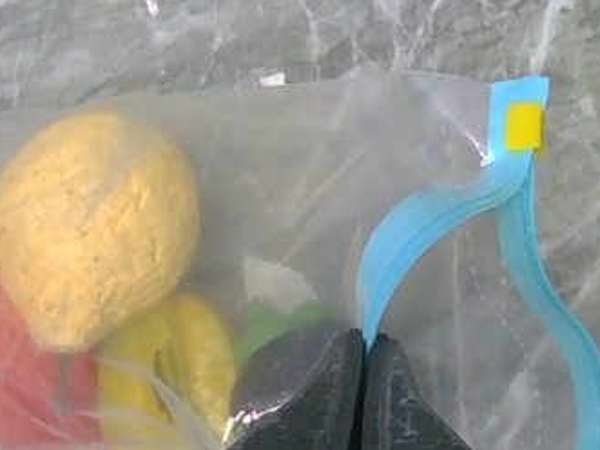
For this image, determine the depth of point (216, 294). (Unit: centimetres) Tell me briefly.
Seen from the camera, point (216, 294) lies at a depth of 32.8 cm.
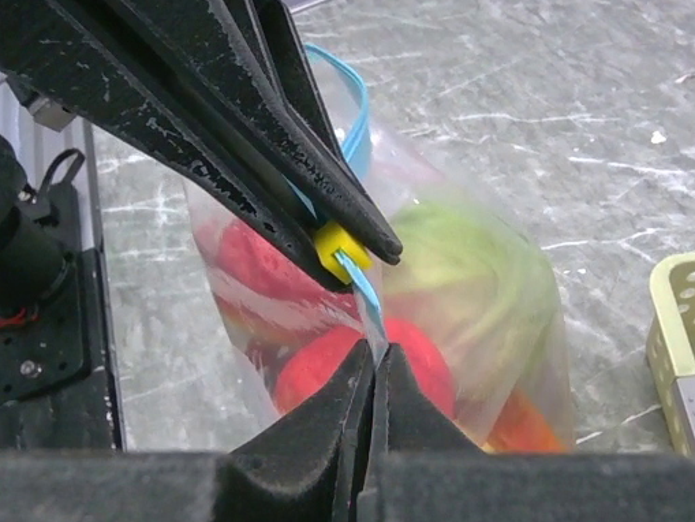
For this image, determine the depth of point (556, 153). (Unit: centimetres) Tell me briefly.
Seen from the camera, point (556, 153) lies at a depth of 44.7 cm.
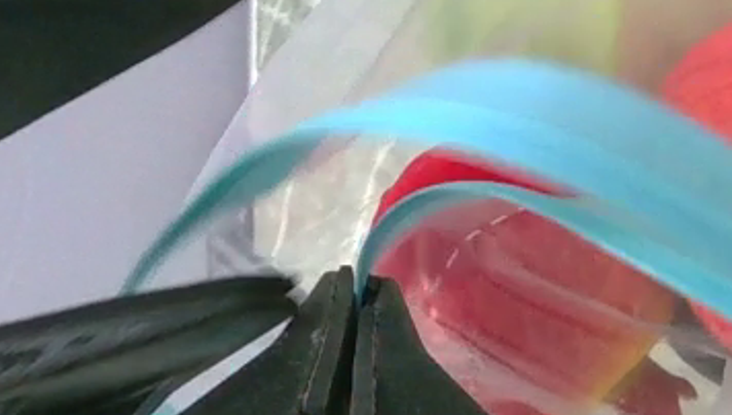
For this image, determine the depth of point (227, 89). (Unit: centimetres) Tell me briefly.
Seen from the camera, point (227, 89) lies at a depth of 67.5 cm.
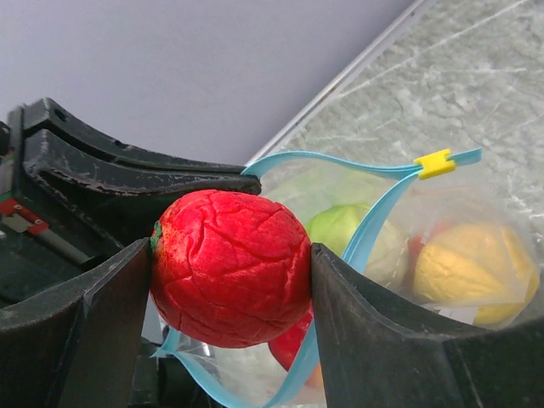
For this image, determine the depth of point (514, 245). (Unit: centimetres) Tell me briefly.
Seen from the camera, point (514, 245) lies at a depth of 26.0 cm.
